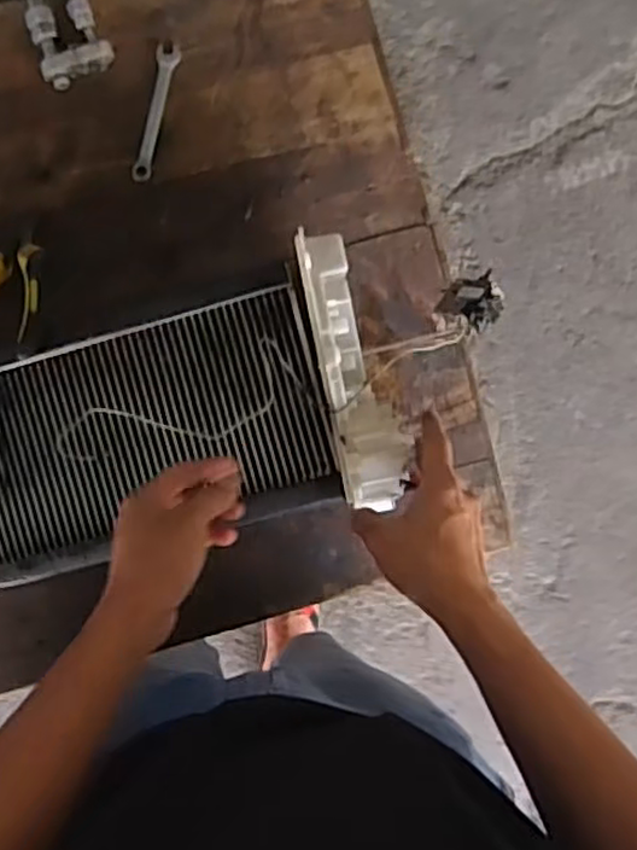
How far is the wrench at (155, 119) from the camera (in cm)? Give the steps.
Opposite edges: (171, 42), (143, 183)
True size across the view ≈ 13.1 cm
Apparent size = √((171 - 143)² + (183 - 42)²) = 144 px
Focal length ≈ 810 px
Distance = focal length × true size / apparent size = 810 × 13.1 / 144 = 73.7 cm
